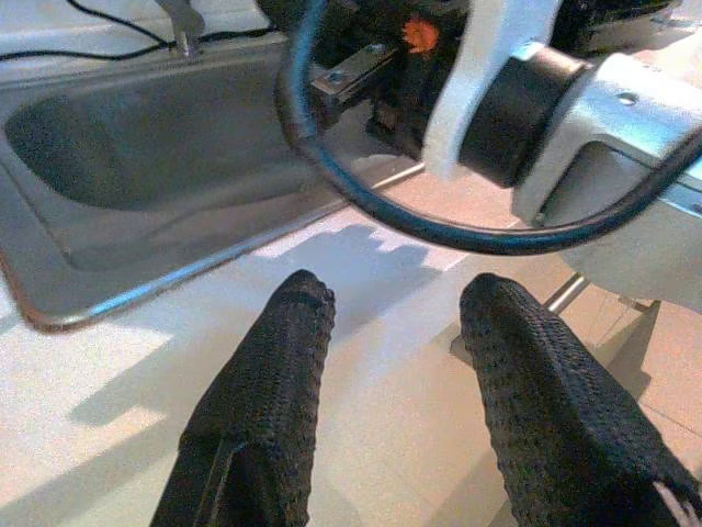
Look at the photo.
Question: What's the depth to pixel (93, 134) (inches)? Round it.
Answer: 18

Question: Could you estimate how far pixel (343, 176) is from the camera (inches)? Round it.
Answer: 4

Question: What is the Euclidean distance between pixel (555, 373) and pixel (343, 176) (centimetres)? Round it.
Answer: 5

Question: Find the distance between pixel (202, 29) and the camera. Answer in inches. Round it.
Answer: 20

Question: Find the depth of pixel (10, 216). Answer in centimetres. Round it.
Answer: 22

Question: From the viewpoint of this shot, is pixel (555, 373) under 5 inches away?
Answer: Yes.

